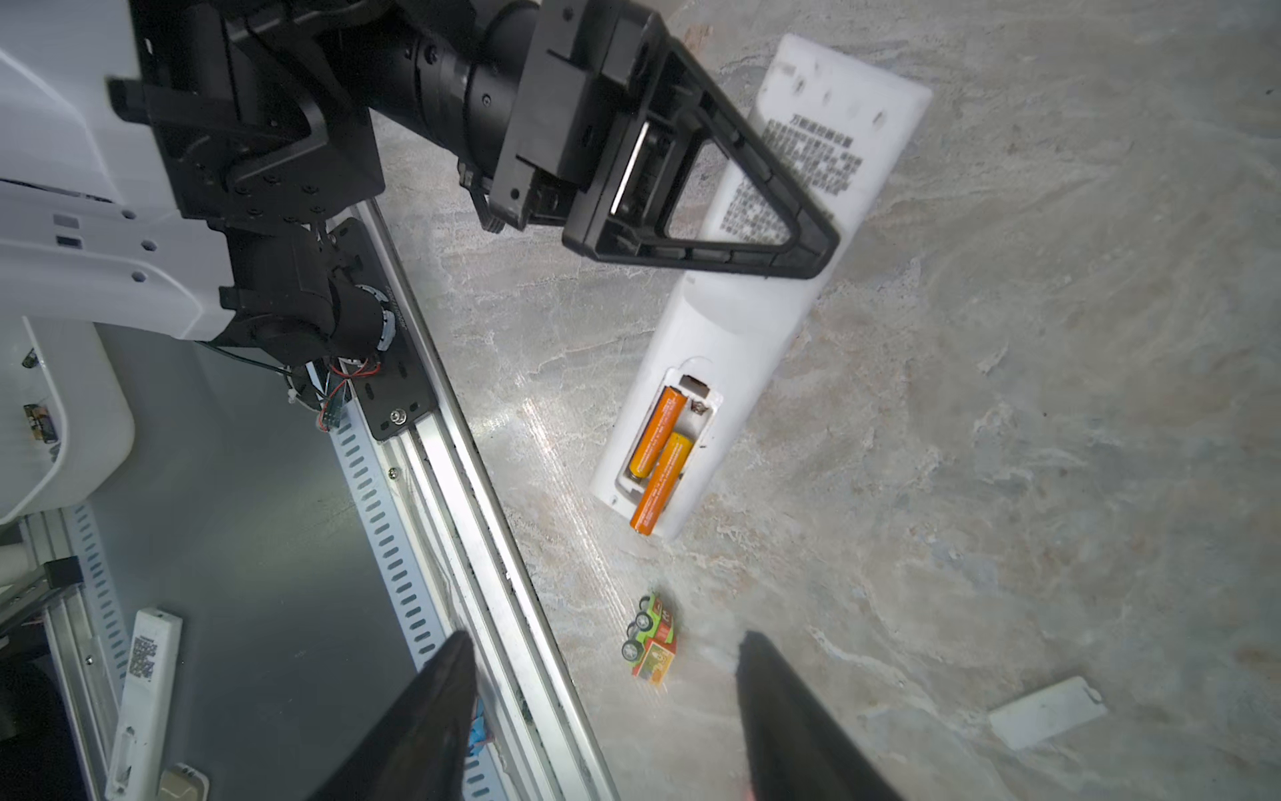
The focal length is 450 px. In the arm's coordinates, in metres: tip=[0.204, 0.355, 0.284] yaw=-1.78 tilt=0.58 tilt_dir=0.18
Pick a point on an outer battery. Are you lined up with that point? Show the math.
Outer battery: at (662, 482)
Going straight down, the gripper lands at: (660, 537)
Offset right in the picture ≈ 0.002 m
Offset up in the picture ≈ 0.024 m
Picture right, in the arm's axes = (cos(yaw), sin(yaw)) = (cos(-1.78), sin(-1.78)) = (-0.208, -0.978)
Picture up, in the arm's axes = (-sin(yaw), cos(yaw)) = (0.978, -0.208)
Move = offset right × picture right + offset up × picture up = 0.002 × (-0.208, -0.978) + 0.024 × (0.978, -0.208) = (0.023, -0.007) m
New position = tip + move = (0.204, 0.355) + (0.023, -0.007) = (0.227, 0.348) m
Distance to move = √(0.023² + (-0.007)²) = 0.024 m
Lined up (within 0.02 m)? 0.024 ≥ 0.02, so no
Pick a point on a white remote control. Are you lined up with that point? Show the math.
White remote control: at (749, 306)
Going straight down, the gripper lands at: (660, 537)
Offset right in the picture ≈ 0.038 m
Offset up in the picture ≈ 0.087 m
Picture right, in the arm's axes = (cos(yaw), sin(yaw)) = (cos(-1.78), sin(-1.78)) = (-0.208, -0.978)
Picture up, in the arm's axes = (-sin(yaw), cos(yaw)) = (0.978, -0.208)
Move = offset right × picture right + offset up × picture up = 0.038 × (-0.208, -0.978) + 0.087 × (0.978, -0.208) = (0.077, -0.055) m
New position = tip + move = (0.204, 0.355) + (0.077, -0.055) = (0.281, 0.300) m
Distance to move = √(0.077² + (-0.055)²) = 0.095 m
Lined up (within 0.02 m)? 0.095 ≥ 0.02, so no
